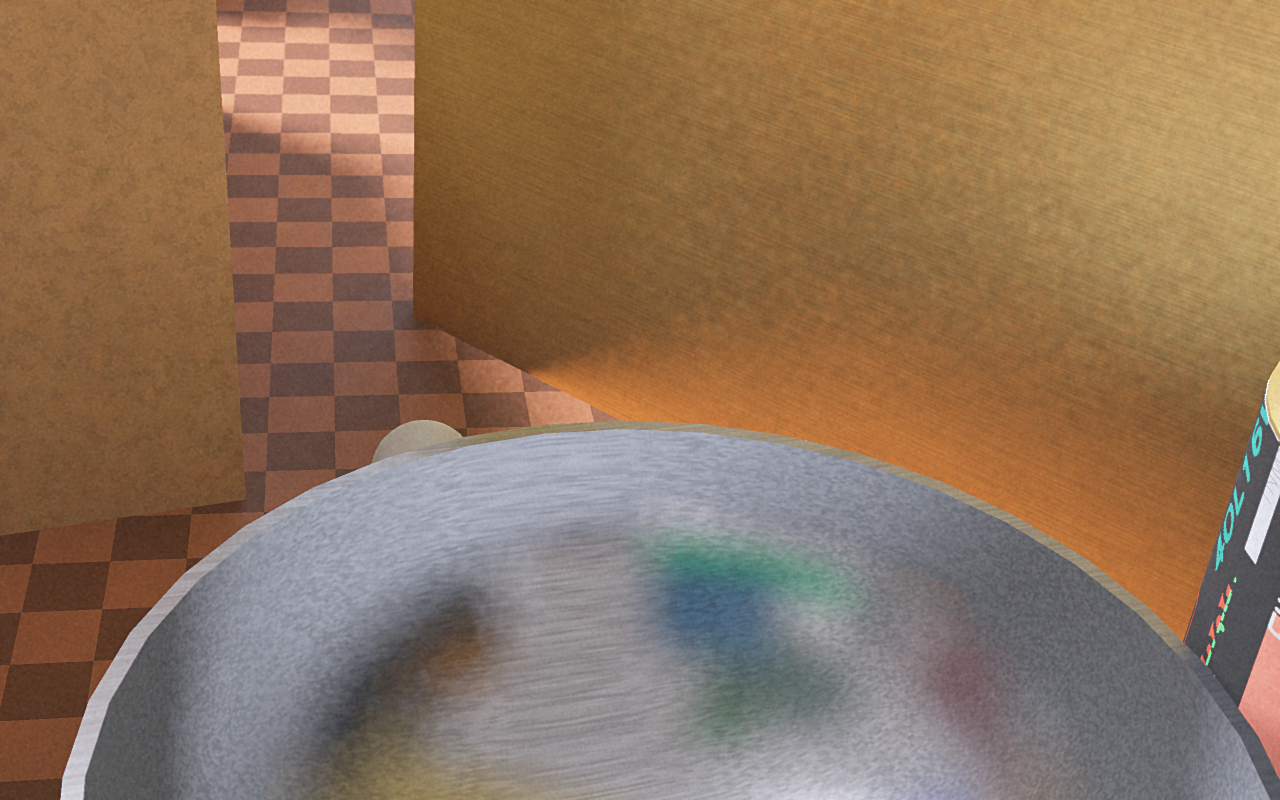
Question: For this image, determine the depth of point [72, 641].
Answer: 35 cm.

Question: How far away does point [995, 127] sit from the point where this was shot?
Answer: 34 cm.

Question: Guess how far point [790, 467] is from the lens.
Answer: 32 cm.

